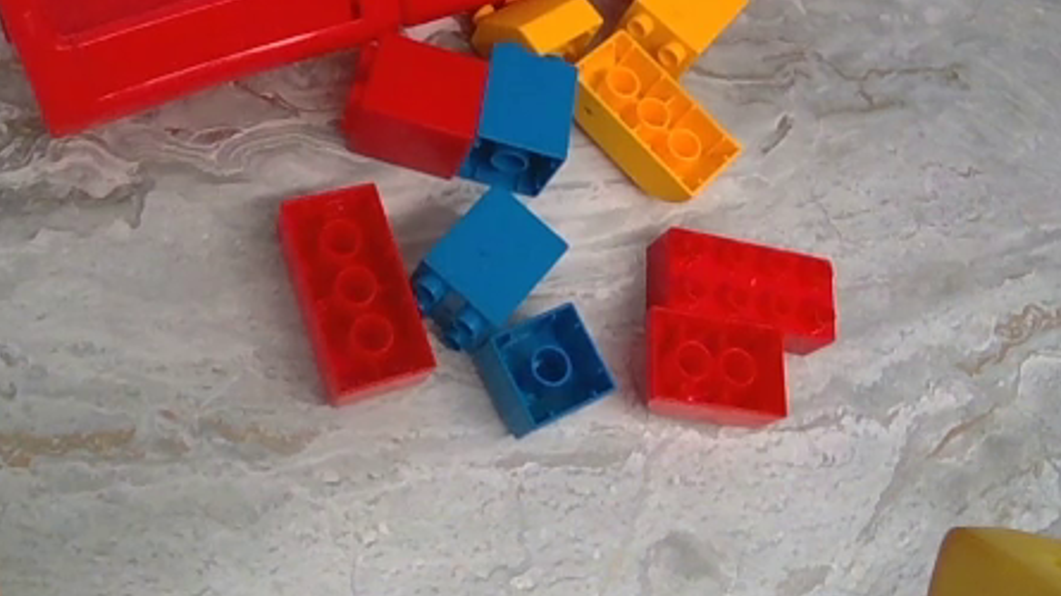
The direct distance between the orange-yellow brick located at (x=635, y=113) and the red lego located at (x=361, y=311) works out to 12.9 cm.
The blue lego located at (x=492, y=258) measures 3.1 cm across.
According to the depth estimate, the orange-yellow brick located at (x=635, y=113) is 34.2 cm from the camera.
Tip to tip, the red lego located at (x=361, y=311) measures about 6.5 cm.
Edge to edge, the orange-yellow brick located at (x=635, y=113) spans 3.7 cm.
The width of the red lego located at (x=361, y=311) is 3.4 cm.
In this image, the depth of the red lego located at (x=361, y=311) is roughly 28.7 cm.
